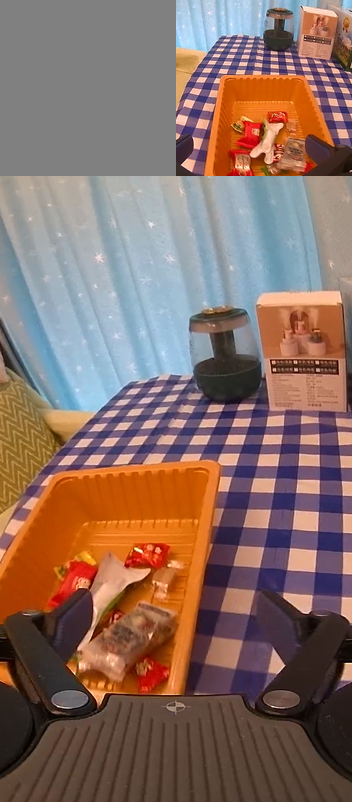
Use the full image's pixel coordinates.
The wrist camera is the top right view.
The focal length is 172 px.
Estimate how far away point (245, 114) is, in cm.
41.0
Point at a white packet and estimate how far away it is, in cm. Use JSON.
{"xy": [269, 142], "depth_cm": 32.1}
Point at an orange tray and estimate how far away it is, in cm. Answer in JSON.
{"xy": [263, 78], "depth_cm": 41.8}
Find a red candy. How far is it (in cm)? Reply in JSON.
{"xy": [277, 116], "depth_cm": 38.3}
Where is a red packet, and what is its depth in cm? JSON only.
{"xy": [251, 133], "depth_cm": 33.8}
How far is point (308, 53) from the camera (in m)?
0.633
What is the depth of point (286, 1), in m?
0.803
